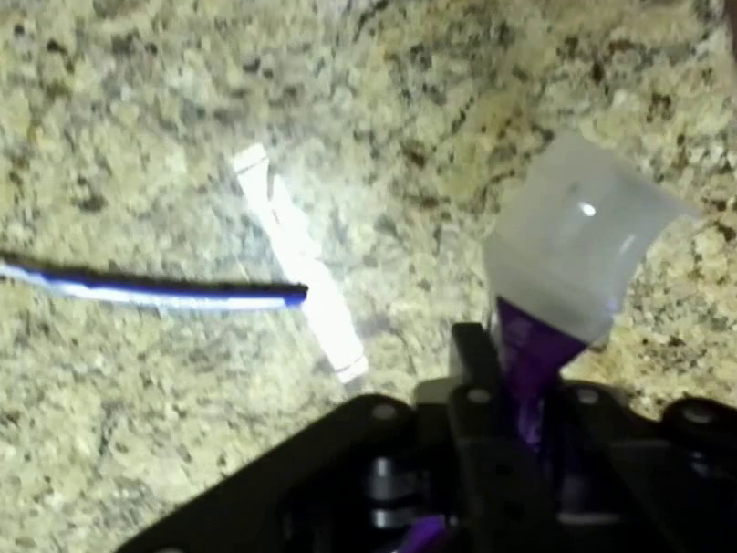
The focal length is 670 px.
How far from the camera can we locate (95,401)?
0.341 metres

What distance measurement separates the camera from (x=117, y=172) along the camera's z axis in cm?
29.8

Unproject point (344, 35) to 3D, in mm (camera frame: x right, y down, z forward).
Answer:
(-10, -98, 276)

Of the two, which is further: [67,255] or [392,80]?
[67,255]

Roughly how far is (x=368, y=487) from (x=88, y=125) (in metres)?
0.237

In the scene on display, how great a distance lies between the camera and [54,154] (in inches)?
11.66

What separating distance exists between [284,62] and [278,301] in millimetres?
106

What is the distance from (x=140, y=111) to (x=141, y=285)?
8.0 cm

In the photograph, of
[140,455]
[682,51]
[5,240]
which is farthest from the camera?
[140,455]

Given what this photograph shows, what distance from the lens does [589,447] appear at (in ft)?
0.360

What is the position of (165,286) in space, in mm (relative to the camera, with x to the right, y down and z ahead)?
(-95, 5, 316)

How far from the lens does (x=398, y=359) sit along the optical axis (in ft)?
1.073

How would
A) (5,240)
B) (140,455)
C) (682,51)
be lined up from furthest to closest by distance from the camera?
(140,455) > (5,240) > (682,51)

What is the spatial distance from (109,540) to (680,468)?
0.355 meters

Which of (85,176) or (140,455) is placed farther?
(140,455)

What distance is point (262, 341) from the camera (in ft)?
1.068

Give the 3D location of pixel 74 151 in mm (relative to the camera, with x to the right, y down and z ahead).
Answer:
(-128, -55, 295)

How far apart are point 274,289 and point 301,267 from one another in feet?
0.056

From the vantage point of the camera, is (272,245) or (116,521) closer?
(272,245)

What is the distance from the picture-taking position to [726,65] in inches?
10.76

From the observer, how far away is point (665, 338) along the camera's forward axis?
318 mm

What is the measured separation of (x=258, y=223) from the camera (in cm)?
30.5

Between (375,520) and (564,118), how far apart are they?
0.214m
